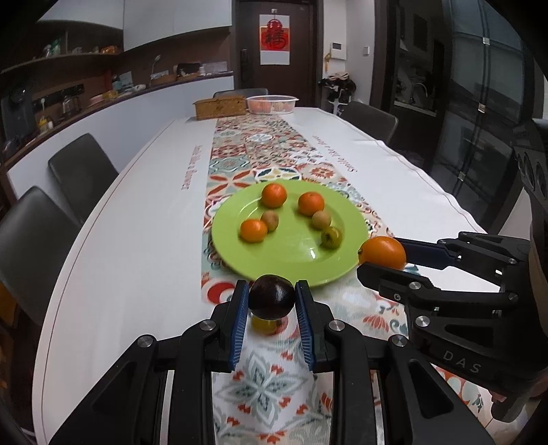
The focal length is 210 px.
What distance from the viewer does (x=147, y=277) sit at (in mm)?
248

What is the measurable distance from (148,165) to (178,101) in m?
1.517

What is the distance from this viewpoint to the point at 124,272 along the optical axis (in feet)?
0.823

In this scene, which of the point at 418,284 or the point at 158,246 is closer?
the point at 418,284

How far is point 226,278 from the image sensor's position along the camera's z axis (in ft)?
0.820

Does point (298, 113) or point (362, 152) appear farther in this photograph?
point (298, 113)

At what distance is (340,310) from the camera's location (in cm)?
21.6

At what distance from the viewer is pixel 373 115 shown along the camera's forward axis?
711 millimetres

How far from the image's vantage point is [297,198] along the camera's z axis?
0.356 meters

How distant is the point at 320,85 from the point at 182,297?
8.175 feet

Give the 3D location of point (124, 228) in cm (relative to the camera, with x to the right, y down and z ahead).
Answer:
(-27.4, -0.7, 32.2)

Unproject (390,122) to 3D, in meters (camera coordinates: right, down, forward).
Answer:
(0.448, -0.418, 0.622)

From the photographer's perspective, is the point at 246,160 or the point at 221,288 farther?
the point at 246,160

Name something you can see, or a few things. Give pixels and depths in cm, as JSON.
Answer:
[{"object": "dark purple fruit", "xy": [272, 301], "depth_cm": 11.2}, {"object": "green plate", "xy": [291, 260], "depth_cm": 26.4}, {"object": "patterned runner", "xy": [267, 151], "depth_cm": 54.3}, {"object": "wicker box", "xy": [219, 107], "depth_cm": 89.1}, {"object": "white basket", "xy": [272, 103], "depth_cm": 88.5}, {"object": "long white table", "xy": [137, 240], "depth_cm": 30.1}]

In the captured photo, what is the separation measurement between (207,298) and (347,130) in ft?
2.631

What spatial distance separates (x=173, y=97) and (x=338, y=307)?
2084 mm

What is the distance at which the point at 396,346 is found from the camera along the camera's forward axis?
6.0cm

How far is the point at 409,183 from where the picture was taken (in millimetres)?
433
